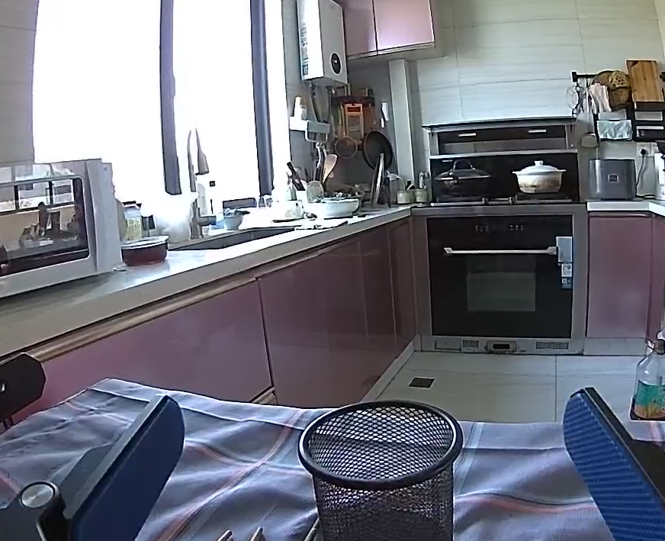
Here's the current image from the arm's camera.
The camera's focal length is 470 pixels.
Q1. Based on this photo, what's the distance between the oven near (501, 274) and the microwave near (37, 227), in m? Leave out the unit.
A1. 2.08

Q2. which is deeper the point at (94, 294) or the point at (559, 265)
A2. point at (559, 265)

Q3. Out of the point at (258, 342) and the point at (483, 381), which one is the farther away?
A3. point at (483, 381)

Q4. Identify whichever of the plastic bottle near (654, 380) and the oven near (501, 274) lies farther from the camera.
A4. oven

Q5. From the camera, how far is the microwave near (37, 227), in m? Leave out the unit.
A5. 0.80

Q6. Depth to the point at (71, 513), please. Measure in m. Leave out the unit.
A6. 0.07

